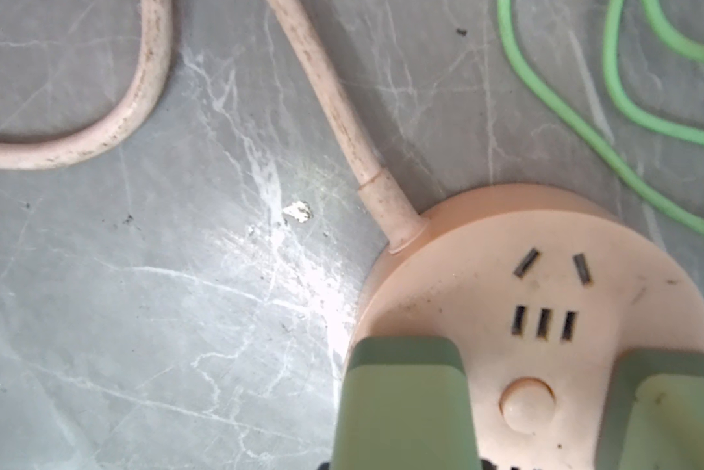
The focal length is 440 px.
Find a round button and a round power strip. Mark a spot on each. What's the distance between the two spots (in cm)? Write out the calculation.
Round button: pixel (527, 402), depth: about 10.5 cm
Round power strip: pixel (523, 277), depth: about 10.1 cm
Offset in the image plane: about 2.9 cm
Depth offset = 10.5 - 10.1 = 0.4 cm
Total distance = sqrt(offset in the image plane^2 + depth offset^2) = sqrt(2.9^2 + 0.4^2) = 2.9 cm
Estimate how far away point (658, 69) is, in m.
0.114
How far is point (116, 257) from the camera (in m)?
0.131
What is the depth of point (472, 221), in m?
0.099
